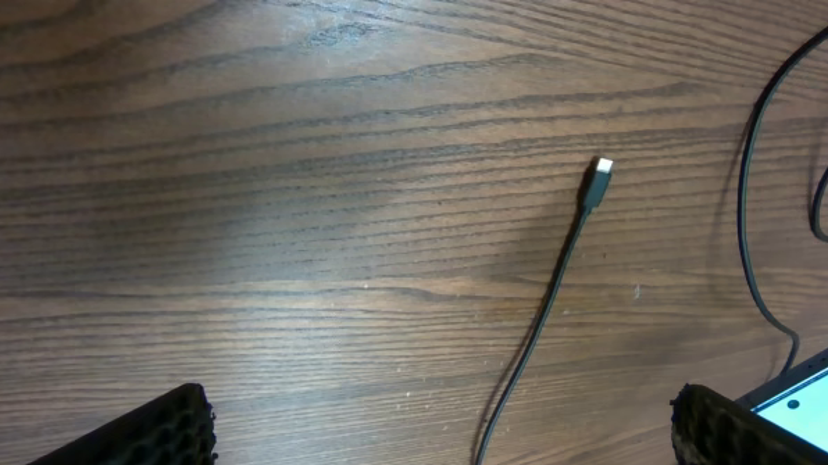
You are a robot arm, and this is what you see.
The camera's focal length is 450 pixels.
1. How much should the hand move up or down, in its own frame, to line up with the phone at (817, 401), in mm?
down 31 millimeters
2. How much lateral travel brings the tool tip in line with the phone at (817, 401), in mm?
right 120 millimeters
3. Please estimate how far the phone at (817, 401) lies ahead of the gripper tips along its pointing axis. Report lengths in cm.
3.3 centimeters
